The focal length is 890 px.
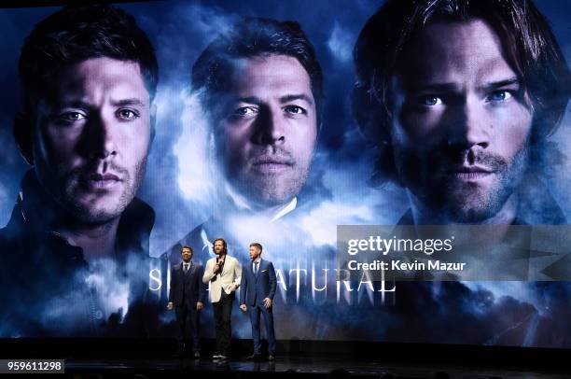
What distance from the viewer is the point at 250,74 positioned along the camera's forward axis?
10.9 m

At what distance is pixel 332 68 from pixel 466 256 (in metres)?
2.74

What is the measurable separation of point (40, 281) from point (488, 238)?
18.5 ft

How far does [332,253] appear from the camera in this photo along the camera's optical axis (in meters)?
10.6

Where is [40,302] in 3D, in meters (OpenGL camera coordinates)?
(-3.14, -1.45, -11.39)

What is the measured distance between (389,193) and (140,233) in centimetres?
320

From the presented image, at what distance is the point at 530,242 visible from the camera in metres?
9.95

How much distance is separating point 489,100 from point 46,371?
5579 mm

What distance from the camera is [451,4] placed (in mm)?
10336

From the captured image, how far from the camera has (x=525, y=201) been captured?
9.97m

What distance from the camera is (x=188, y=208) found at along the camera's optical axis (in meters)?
11.1

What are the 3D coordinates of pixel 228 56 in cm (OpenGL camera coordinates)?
(-71, 165, -1105)

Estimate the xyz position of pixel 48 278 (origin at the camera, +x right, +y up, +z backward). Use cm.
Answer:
(-303, -114, -1139)

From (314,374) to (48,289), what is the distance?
459 centimetres

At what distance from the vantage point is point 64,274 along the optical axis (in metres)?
11.4

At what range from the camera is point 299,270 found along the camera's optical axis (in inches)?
421

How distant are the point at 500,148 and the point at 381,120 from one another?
56.5 inches

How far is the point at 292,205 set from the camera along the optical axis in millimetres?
10797
